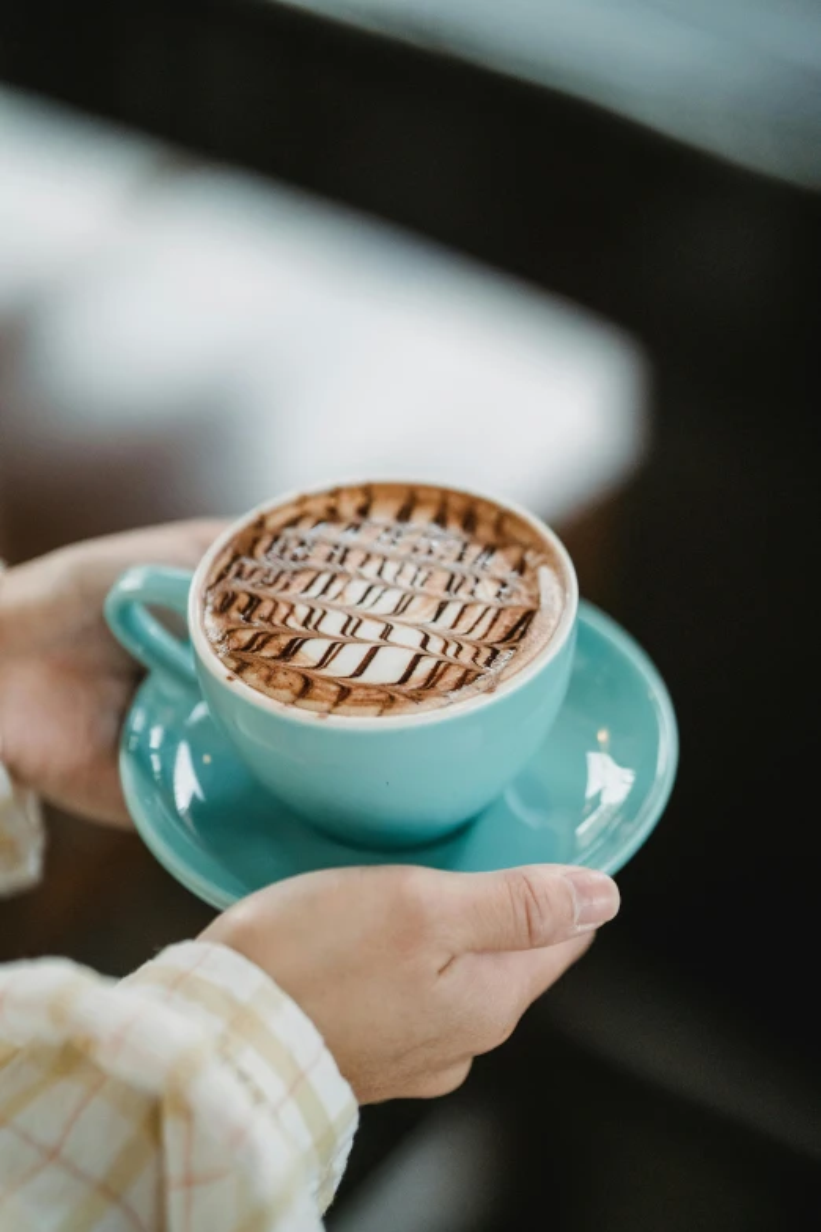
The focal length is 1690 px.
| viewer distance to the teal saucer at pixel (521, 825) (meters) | 0.47 |
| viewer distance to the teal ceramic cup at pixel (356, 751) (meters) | 0.42 |
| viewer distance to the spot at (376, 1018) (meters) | 0.42 |
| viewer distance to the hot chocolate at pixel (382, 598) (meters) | 0.45 |
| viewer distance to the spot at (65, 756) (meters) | 0.55 |
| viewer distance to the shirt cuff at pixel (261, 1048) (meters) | 0.40 |
